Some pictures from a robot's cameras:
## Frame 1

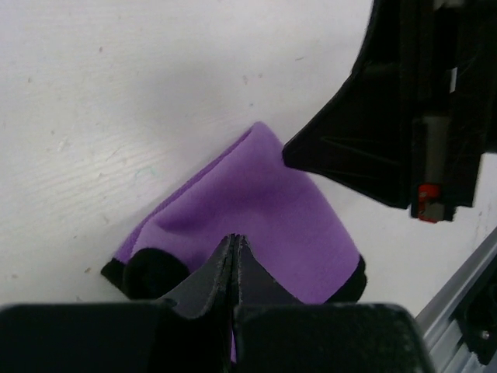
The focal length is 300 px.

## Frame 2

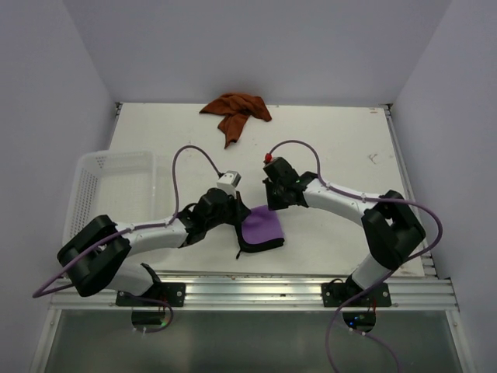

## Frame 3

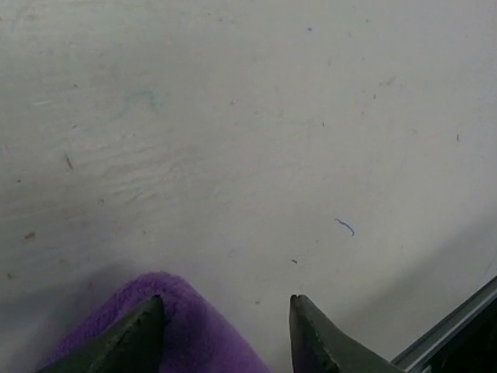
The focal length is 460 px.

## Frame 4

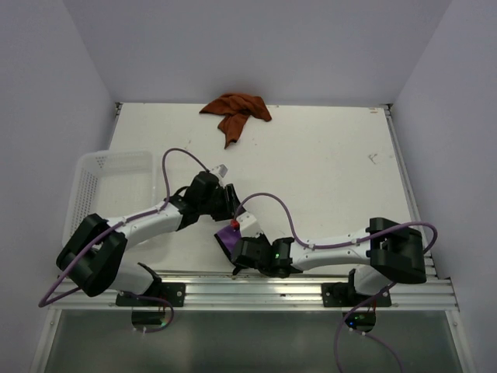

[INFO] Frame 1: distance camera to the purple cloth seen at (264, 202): 206 millimetres
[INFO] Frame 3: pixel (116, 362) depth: 88 millimetres
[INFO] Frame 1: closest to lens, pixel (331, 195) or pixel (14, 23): pixel (14, 23)
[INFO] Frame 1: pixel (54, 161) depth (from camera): 168 millimetres
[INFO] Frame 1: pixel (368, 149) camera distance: 145 millimetres
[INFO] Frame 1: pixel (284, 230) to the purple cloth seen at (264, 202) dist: 24 millimetres
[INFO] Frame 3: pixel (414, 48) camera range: 288 millimetres
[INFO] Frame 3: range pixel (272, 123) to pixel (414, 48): 124 millimetres
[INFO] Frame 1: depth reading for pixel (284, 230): 210 millimetres
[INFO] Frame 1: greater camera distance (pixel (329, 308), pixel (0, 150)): pixel (0, 150)
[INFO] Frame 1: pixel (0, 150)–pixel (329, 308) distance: 191 millimetres
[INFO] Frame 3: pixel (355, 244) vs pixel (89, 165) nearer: pixel (89, 165)
